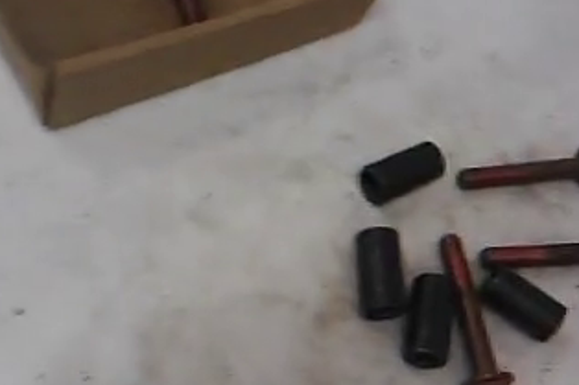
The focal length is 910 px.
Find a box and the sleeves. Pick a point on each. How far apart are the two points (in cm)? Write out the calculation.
Box: pixel (218, 35), depth ≈ 35.3 cm
Sleeves: pixel (378, 273), depth ≈ 34.8 cm
Offset in the image plane ≈ 11.1 cm
Depth offset = 35.3 − 34.8 = 0.5 cm
Total distance = √(offset in the image plane² + depth offset²) = √(11.1² + 0.5²) = 11.1 cm
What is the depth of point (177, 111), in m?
0.369
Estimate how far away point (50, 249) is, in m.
0.324
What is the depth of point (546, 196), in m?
0.414
